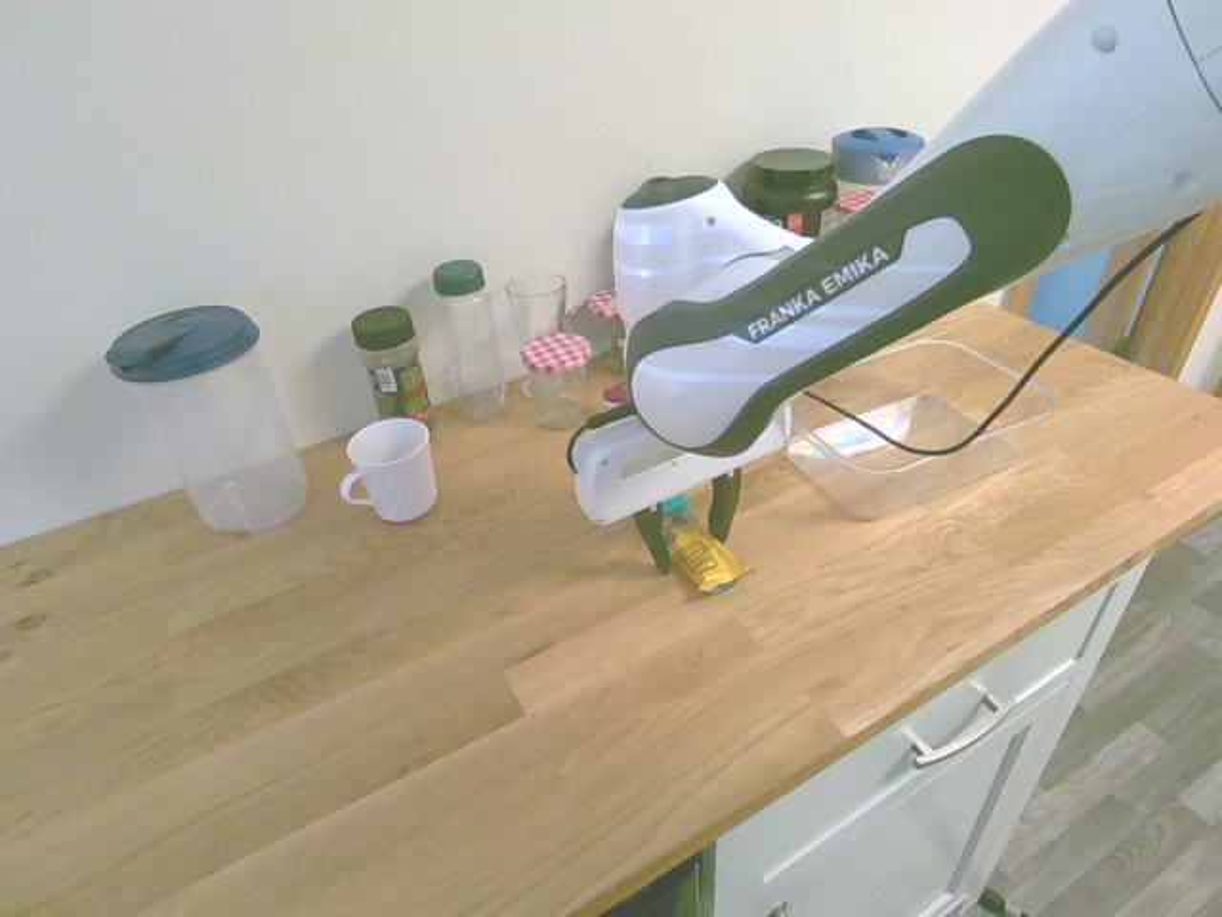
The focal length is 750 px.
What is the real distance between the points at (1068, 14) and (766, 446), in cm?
39.8
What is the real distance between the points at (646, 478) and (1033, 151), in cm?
37.3
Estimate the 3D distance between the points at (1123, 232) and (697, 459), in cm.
36.0
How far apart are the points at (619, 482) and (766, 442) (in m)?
0.145
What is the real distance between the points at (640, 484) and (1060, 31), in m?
0.399
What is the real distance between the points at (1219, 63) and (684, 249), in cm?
28.1
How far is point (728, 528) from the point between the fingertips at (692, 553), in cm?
4.3
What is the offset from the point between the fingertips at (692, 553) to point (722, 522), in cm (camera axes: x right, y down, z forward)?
2.7, -3.0, -1.3
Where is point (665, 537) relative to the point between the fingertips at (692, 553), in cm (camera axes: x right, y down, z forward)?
-2.9, -1.9, -4.5
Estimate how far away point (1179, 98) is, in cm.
27.4
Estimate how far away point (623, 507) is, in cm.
61.7
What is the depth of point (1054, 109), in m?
0.293
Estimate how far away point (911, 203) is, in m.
0.318
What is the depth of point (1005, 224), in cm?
30.2
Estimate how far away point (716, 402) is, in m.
0.414
